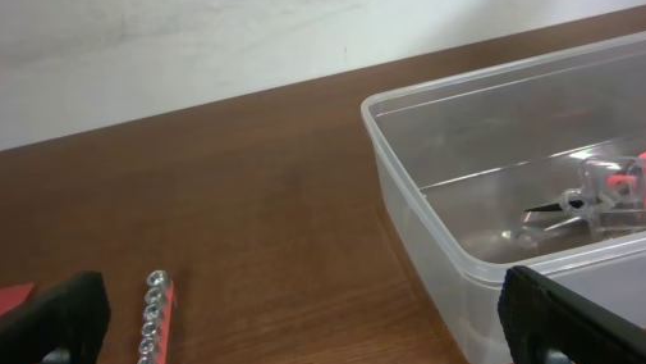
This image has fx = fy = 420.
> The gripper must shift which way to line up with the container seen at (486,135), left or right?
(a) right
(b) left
a
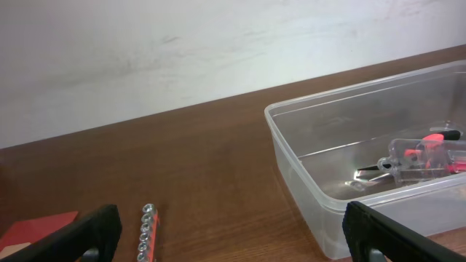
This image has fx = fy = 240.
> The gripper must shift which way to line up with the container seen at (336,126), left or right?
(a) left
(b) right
b
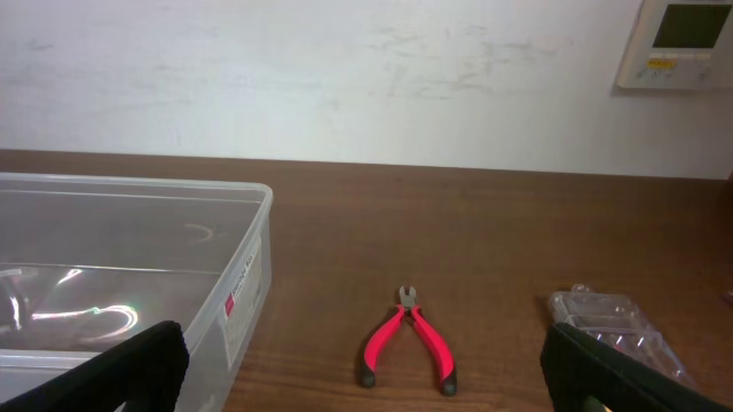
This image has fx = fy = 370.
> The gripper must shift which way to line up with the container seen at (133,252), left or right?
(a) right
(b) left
b
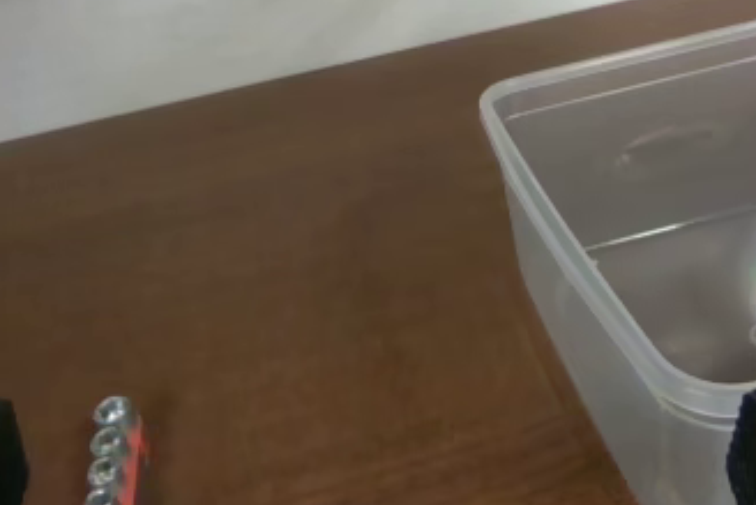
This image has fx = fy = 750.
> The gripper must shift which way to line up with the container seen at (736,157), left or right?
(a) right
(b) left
a
